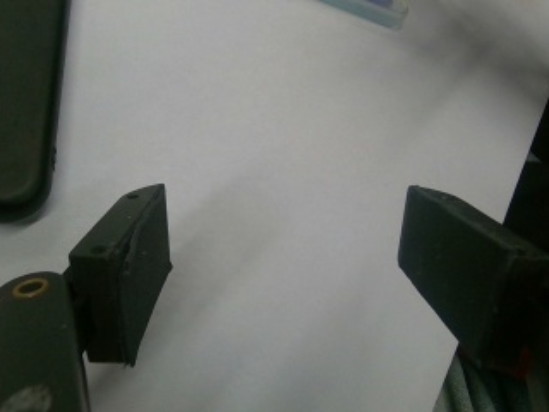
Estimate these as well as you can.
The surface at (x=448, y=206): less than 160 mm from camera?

yes

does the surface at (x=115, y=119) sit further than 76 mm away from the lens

yes

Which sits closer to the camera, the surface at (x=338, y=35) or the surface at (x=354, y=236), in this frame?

the surface at (x=354, y=236)

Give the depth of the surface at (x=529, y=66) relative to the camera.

343 mm

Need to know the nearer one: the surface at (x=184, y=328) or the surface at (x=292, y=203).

the surface at (x=184, y=328)

